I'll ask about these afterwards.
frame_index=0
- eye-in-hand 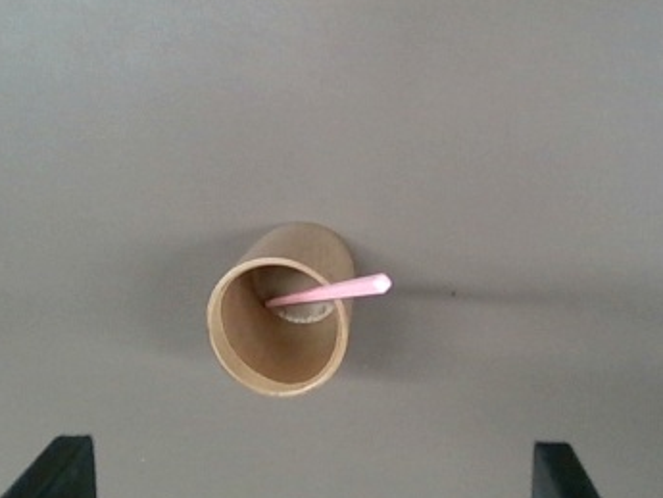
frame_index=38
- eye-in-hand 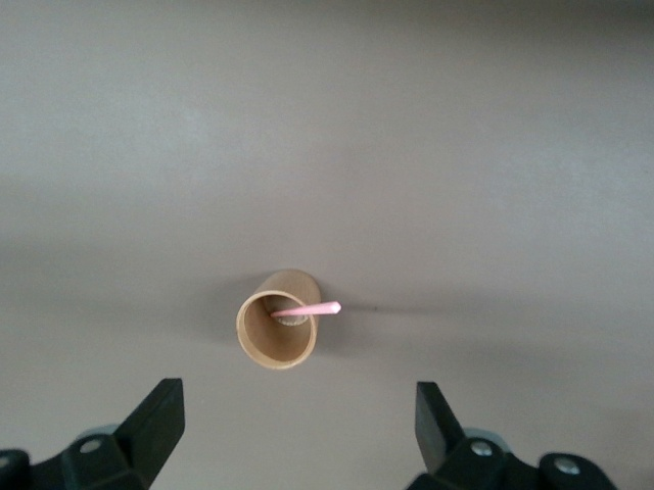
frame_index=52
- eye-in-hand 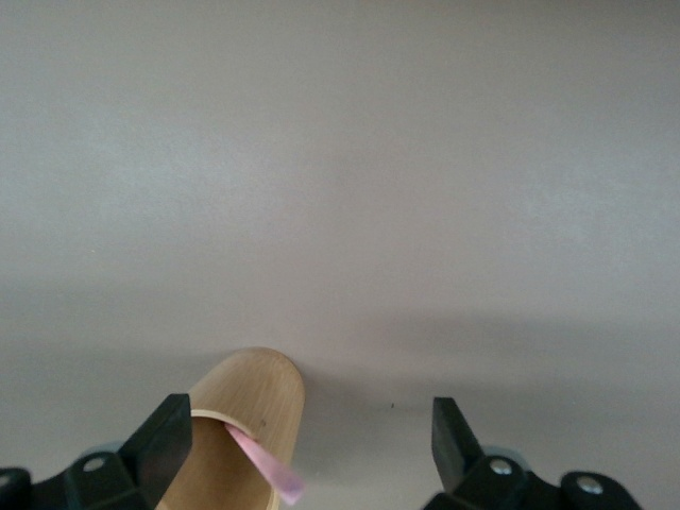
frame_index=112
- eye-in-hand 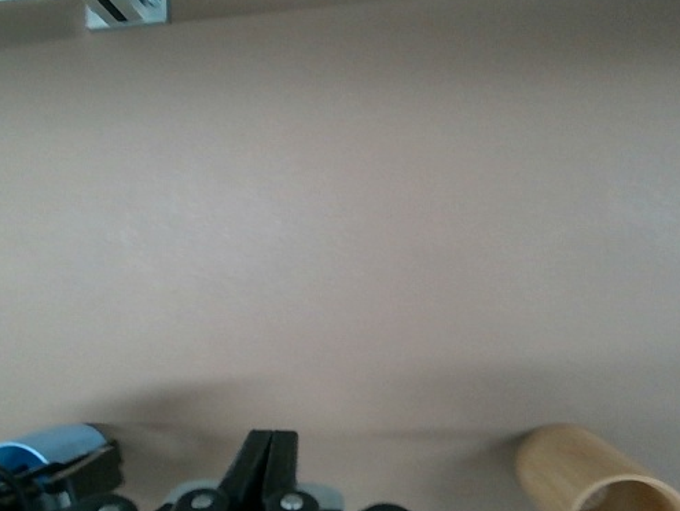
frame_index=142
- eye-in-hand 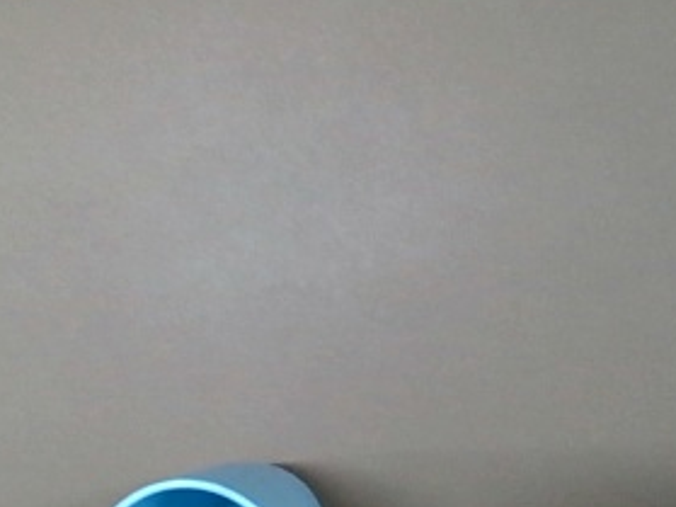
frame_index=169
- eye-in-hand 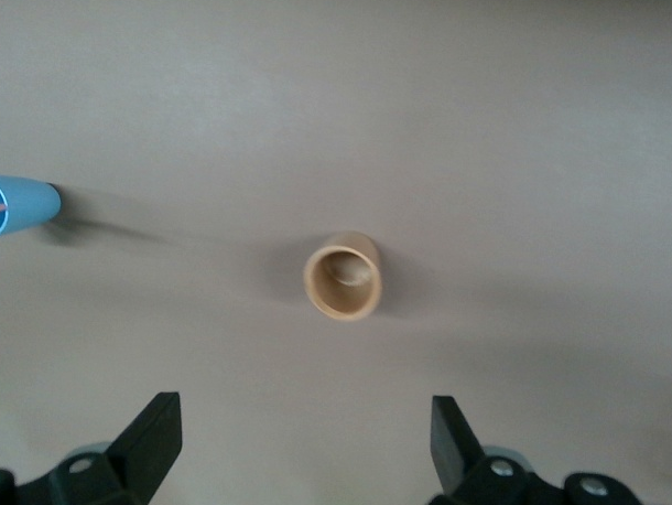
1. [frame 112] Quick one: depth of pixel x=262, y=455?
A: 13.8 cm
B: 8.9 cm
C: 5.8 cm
A
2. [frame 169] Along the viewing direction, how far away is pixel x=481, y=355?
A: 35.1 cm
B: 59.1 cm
B
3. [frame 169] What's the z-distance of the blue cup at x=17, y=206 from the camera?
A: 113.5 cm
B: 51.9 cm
B
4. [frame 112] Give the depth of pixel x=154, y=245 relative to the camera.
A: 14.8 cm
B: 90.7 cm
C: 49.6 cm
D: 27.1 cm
C
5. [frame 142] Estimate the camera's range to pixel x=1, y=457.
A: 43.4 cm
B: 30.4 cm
A
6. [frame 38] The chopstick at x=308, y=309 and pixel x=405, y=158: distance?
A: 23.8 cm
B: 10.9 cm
A
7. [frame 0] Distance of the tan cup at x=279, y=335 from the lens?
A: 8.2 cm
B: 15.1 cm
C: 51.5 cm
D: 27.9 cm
C
